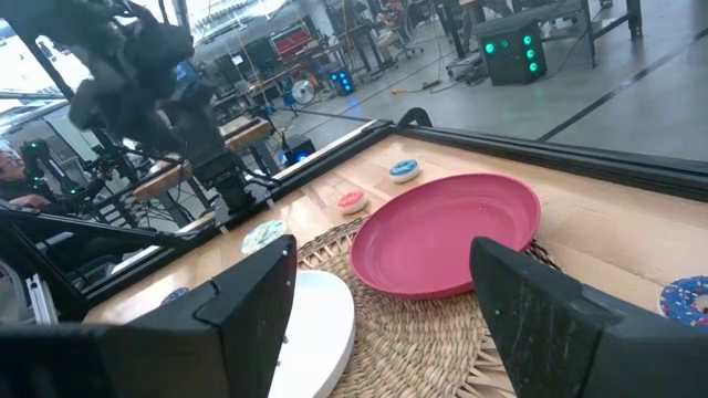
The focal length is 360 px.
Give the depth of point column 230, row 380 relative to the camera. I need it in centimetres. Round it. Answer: I'd say 7 centimetres.
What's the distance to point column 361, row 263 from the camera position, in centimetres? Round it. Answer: It's 38 centimetres away.
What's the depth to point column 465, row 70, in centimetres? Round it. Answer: 378 centimetres.
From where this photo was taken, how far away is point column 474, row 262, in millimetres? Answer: 106 millimetres or so.
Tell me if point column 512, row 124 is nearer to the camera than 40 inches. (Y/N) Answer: N
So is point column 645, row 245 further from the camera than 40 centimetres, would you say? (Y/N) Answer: N
